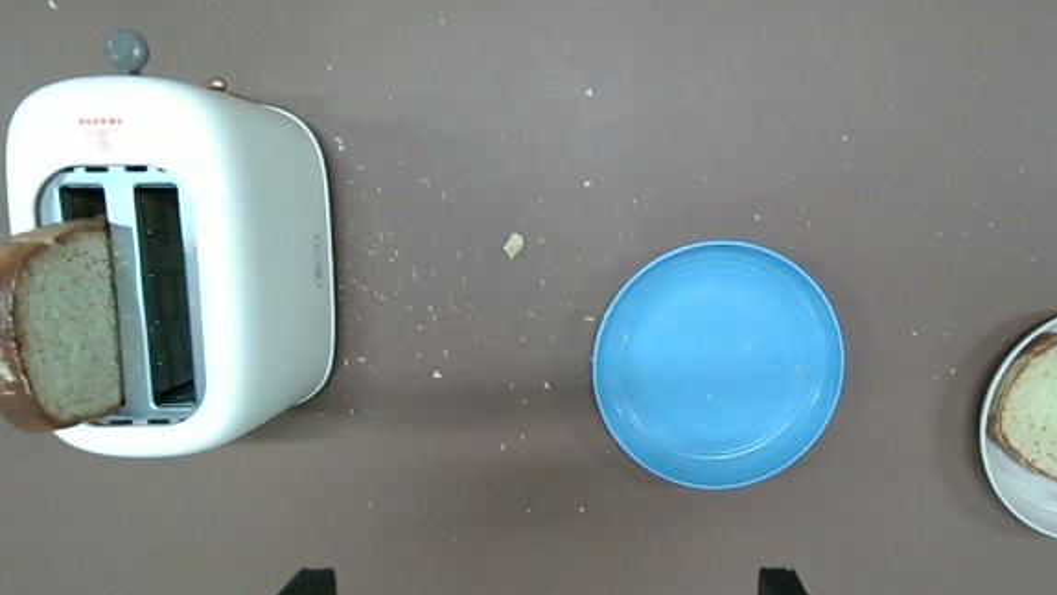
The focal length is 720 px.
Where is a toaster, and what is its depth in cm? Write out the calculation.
Pixel: (207, 177)
Opposite edges: (136, 56), (224, 442)
Size in pixels = √((224 − 136)² + (442 − 56)²) = 396 px
Real size ≈ 23.1 cm
Distance = focal length × real size / size in pixels = 720 × 23.1 / 396 = 42.0 cm
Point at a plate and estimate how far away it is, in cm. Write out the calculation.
Pixel: (719, 352)
Opposite edges: (593, 365), (842, 365)
Size in pixels = 842 − 593 = 249 px
Real size ≈ 19.8 cm
Distance = focal length × real size / size in pixels = 720 × 19.8 / 249 = 57.3 cm
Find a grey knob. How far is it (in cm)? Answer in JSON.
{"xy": [124, 46], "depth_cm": 40.6}
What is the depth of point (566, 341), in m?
0.58
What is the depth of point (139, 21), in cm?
53.7
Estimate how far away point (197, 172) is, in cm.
39.9
